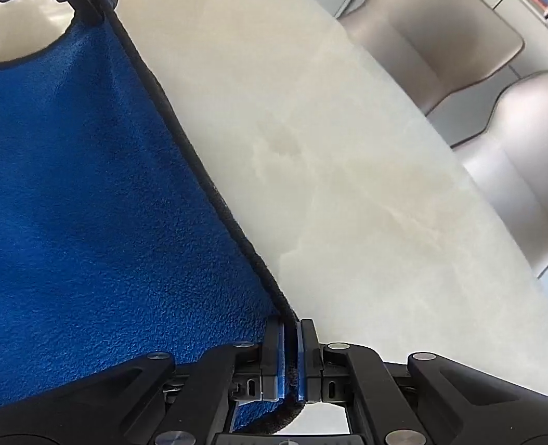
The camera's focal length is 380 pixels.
Prompt: What is the distance between the camera and the spot at x=395, y=218?
Response: 336 mm

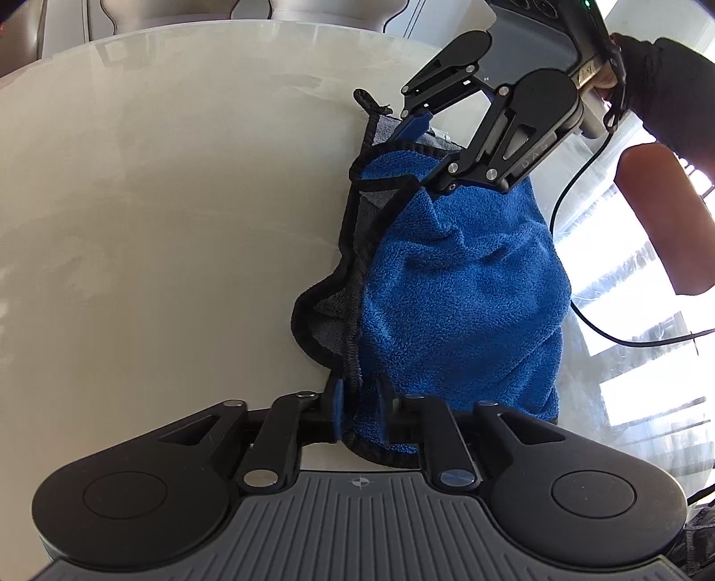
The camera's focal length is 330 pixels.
Prompt: What is the distance between the camera and the spot at x=154, y=104?
Response: 234 mm

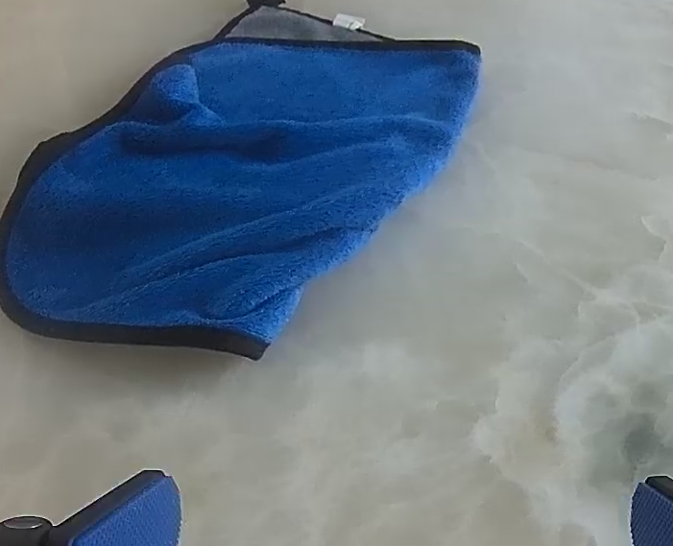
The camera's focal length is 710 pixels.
Prompt: What is the distance between the camera and the spot at x=98, y=362?
Response: 308 mm

